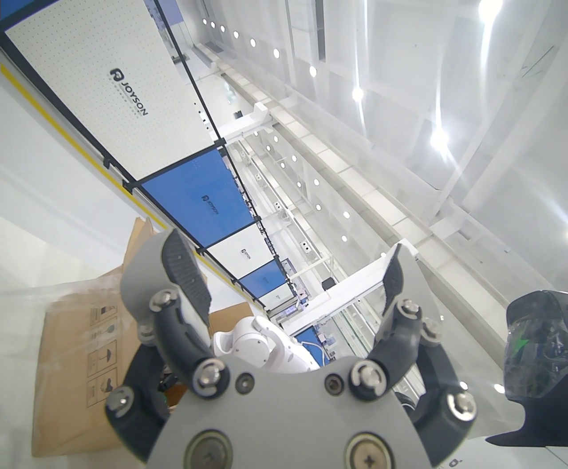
Checking the box at (x=75, y=337) against the surface at (x=86, y=266), the one with less depth is the box at (x=75, y=337).
Depth-wise, the surface at (x=308, y=189) exceeds the surface at (x=116, y=328) by 25.5 feet.
Relative to the camera, the surface at (x=313, y=166) is deeper than the surface at (x=349, y=9) by 10.4 feet.
Measured point to point, the surface at (x=113, y=92) and the box at (x=75, y=337) are 7.4 feet apart.
The range from the camera to the surface at (x=113, y=92) is 5.5 feet.
